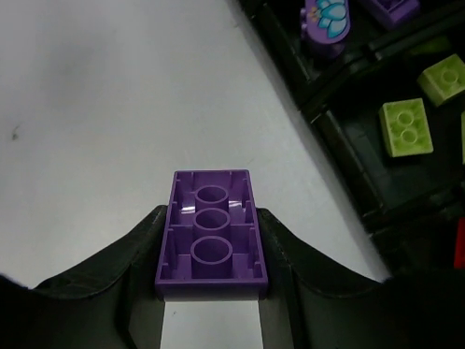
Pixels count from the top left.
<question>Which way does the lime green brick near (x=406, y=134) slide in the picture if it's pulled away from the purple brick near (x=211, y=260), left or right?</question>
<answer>right</answer>
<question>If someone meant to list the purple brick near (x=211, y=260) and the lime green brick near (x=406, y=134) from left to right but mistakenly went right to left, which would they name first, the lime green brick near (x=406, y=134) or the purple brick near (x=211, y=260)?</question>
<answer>the lime green brick</answer>
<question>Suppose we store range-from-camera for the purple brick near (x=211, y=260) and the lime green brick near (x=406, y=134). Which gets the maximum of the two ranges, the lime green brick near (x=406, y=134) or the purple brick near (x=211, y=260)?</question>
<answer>the lime green brick</answer>
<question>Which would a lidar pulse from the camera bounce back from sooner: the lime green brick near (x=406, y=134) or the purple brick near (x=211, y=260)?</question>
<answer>the purple brick</answer>
